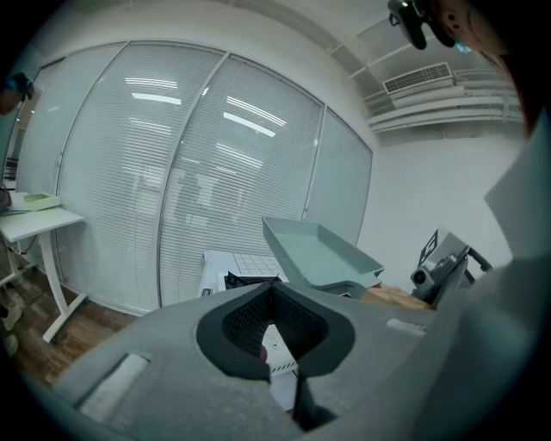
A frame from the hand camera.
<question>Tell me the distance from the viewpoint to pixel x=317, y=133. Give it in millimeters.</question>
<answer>Close to 1082 mm.</answer>
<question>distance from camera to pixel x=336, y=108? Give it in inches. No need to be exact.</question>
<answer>I'd estimate 45 in.</answer>
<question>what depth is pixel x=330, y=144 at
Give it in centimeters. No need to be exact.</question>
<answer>It's 116 cm away.</answer>
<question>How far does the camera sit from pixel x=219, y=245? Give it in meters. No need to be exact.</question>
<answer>0.87 m, roughly.</answer>
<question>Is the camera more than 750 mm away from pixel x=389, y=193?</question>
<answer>Yes</answer>
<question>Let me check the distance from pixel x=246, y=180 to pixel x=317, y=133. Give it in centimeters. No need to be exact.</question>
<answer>Roughly 84 cm in a straight line.</answer>
